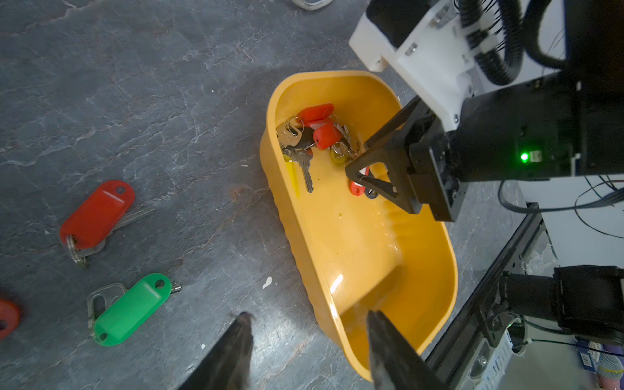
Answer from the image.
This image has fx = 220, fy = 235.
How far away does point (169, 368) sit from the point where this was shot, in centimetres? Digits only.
15.8

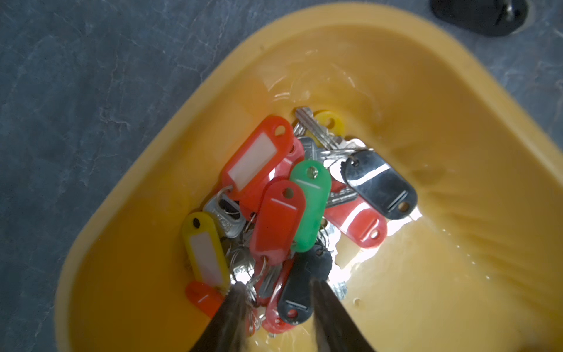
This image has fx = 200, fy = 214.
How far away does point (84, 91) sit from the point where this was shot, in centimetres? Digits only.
12.9

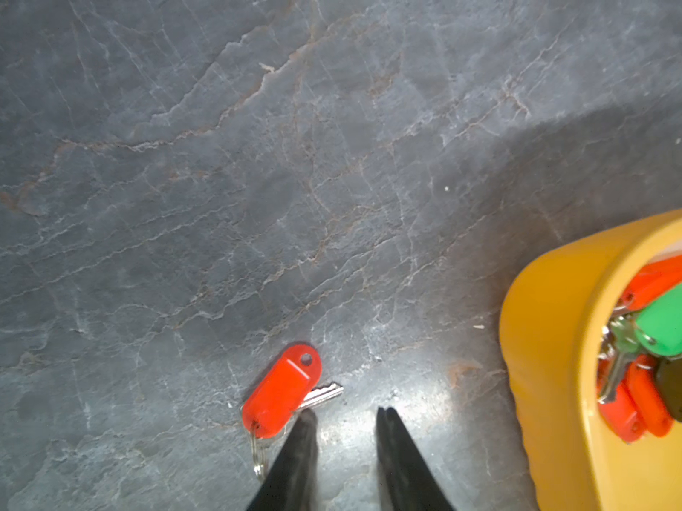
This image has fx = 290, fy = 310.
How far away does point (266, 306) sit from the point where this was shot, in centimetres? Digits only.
14.7

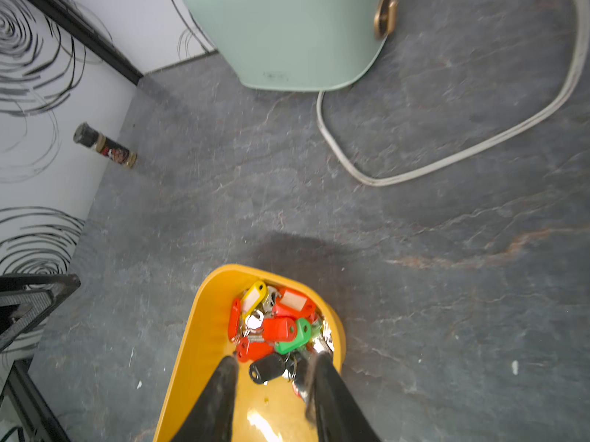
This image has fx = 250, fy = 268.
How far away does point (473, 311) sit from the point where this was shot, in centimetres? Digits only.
21.9

